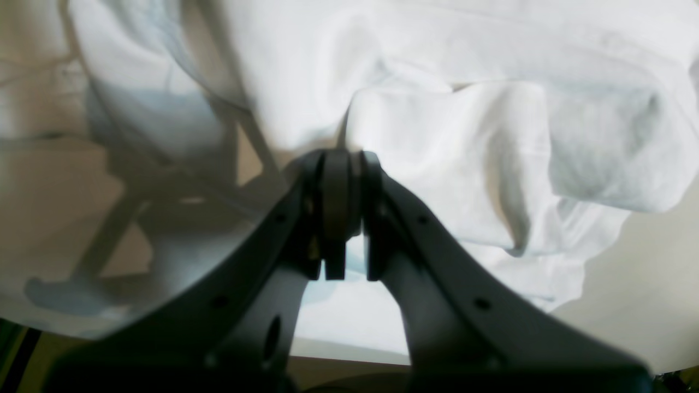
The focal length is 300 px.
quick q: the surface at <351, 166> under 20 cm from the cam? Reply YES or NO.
YES.
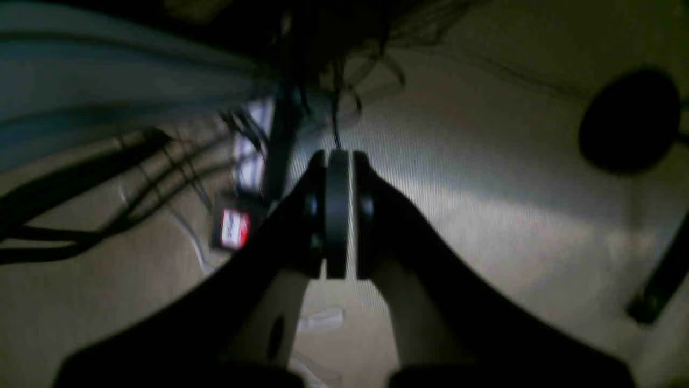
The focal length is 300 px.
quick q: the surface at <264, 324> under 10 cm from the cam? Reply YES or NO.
YES.
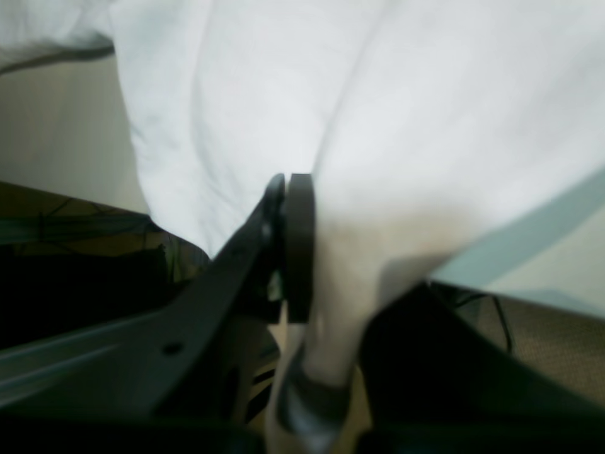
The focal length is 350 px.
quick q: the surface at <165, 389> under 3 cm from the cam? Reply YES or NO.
NO.
